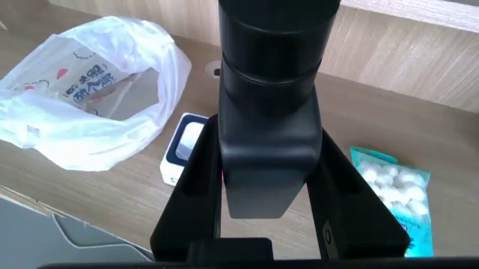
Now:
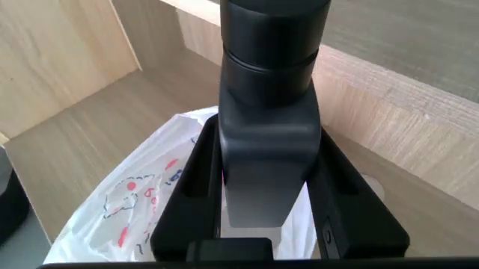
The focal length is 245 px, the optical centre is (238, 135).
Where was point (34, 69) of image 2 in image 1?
out of view
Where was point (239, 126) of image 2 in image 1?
moved
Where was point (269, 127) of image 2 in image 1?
moved
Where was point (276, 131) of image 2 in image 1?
moved
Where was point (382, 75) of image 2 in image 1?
out of view
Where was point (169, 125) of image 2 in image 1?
[49, 42]
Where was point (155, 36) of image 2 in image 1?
out of view
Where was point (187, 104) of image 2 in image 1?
hidden
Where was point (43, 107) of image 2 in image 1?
out of view
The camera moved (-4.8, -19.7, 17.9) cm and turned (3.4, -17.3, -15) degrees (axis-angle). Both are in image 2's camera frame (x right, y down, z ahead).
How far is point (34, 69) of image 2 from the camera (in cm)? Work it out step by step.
In image 1: out of view, so can't triangulate
Depth by eye ≈ 49.1 cm
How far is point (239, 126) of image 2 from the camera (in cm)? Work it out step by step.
In image 1: it moved, so can't triangulate
Depth by eye ≈ 8.0 cm
